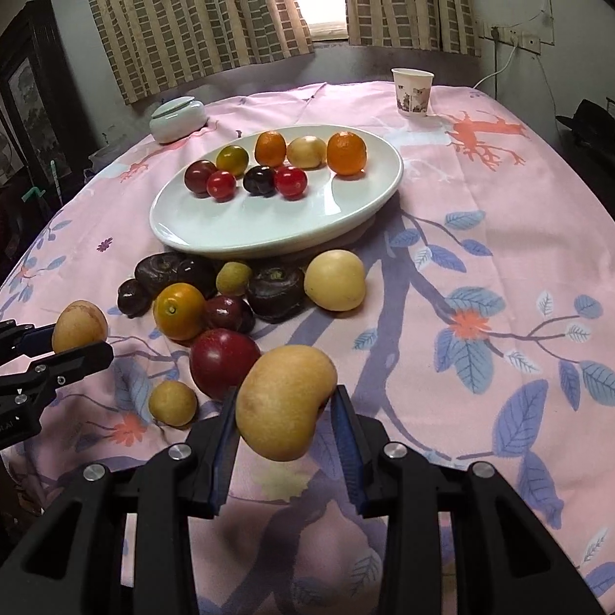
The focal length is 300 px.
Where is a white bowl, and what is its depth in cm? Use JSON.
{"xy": [245, 225], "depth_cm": 26.0}
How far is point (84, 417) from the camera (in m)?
0.17
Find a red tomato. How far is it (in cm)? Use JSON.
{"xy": [288, 179], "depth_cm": 25.4}
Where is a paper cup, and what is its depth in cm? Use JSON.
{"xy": [413, 84], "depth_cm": 33.8}
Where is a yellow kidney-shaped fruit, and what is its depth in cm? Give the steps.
Pixel: (291, 382)
Endpoints: (243, 382), (318, 415)
Apparent size = √((318 - 243)² + (415 - 382)²) = 82 px
Actual size ≈ 2.7 cm
Distance = focal length × actual size / apparent size = 300 × 2.7 / 82 = 9.9 cm
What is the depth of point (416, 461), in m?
0.07
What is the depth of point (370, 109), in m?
0.43
